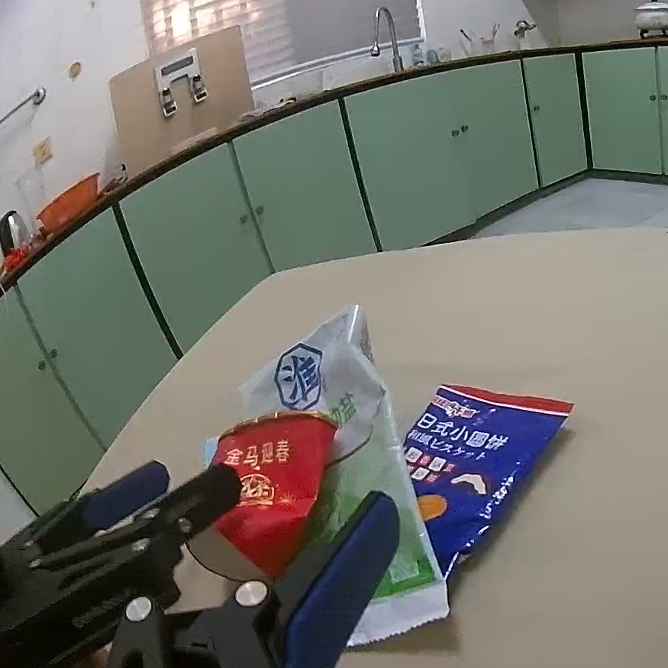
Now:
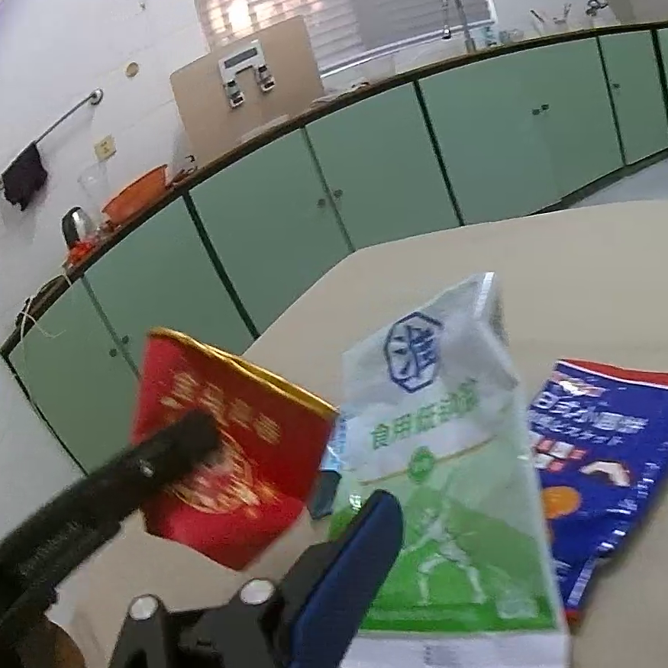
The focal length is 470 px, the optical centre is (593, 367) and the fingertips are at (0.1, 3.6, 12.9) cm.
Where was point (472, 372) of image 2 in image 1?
[348, 388]
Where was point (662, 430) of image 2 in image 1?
[521, 446]
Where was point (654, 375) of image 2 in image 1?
[521, 398]
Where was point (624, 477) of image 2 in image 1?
[485, 487]
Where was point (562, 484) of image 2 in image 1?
[434, 493]
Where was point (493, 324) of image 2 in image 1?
[362, 346]
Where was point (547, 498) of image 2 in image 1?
[421, 504]
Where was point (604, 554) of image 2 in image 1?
[466, 552]
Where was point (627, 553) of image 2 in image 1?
[486, 552]
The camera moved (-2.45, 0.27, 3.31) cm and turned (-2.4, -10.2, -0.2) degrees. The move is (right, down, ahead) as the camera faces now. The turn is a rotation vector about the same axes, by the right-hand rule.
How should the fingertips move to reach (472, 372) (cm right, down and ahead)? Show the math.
In image 1: (348, 388)
Lens distortion: too large to triangulate
Estimated depth ≈ 17.5 cm
Right of the camera = (x - centre x) * depth / focal length = (472 - 593) * 17.5 / 470 = -4.5 cm
Down from the camera = (y - centre y) * depth / focal length = (372 - 367) * 17.5 / 470 = 0.2 cm
From the fingertips = (right, down, depth) - fingertips = (-4.5, 0.2, 17.5) - (0.1, 3.6, 12.9) = (-4.6, -3.4, 4.6) cm
Would closing now pinch that exact spot? no
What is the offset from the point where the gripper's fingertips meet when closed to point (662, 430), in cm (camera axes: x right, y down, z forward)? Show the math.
In image 1: (521, 446)
Lens distortion: small
With the camera's turn undone = (521, 446) rotated by (2.4, 10.2, 0.2) degrees = (605, 425)
Parallax in x = 605 - 662 = -57 px
Pixels from centre = 605 - 593 = 12 px
Depth = (focal length * move right - pixels from centre * move ahead) / parallax = (470 * (-2.45) - 12 * 3.31) / (-57) = (-1151.5 - 39.72) / (-57) = -1191.22 / (-57) = 20.9 cm
Right of the camera = (x - centre x) * depth / focal length = (662 - 593) * 20.9 / 470 = 3.1 cm
Down from the camera = (y - centre y) * depth / focal length = (430 - 367) * 20.9 / 470 = 2.8 cm
From the fingertips = (right, down, depth) - fingertips = (3.1, 2.8, 20.9) - (0.1, 3.6, 12.9) = (3.0, -0.8, 8.0) cm
Would closing now pinch that exact spot? no
